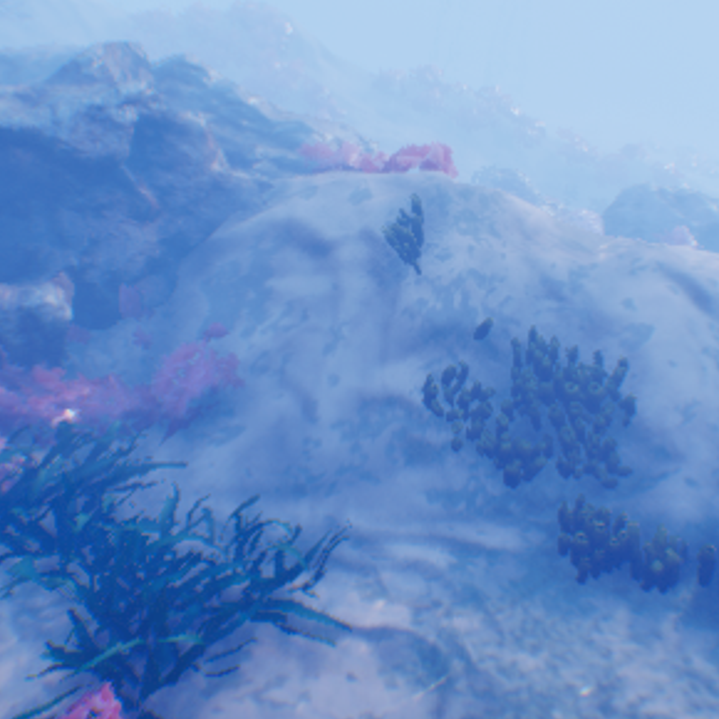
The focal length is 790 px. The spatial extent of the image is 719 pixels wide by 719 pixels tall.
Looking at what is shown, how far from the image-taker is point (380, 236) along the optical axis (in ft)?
38.9

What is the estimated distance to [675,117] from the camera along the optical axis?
73323 mm

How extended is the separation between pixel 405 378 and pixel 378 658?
3.94m

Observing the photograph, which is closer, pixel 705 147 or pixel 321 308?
pixel 321 308

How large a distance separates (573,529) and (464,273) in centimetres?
385

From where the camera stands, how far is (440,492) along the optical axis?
33.3 ft

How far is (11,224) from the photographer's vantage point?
11.8 meters

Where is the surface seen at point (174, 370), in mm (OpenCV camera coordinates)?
(-2412, 56, 11040)

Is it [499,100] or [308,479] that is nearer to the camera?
[308,479]

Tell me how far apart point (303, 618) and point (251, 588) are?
60cm

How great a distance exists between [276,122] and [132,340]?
585 centimetres

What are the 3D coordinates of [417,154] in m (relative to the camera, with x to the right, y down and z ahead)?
(1.02, -3.53, 13.10)

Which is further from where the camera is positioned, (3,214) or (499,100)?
(499,100)

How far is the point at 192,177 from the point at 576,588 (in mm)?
8436

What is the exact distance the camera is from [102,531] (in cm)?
896

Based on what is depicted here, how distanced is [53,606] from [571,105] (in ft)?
212

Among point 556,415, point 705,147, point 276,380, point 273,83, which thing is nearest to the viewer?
point 556,415

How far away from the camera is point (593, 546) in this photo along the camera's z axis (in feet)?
29.6

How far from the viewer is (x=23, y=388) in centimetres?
1065

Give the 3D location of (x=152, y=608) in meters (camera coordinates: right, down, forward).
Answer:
(-1.76, 2.10, 7.58)

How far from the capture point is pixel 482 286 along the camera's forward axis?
1130 centimetres

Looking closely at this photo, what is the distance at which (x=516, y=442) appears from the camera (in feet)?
33.5

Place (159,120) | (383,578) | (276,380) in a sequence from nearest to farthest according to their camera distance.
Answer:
(383,578) → (276,380) → (159,120)
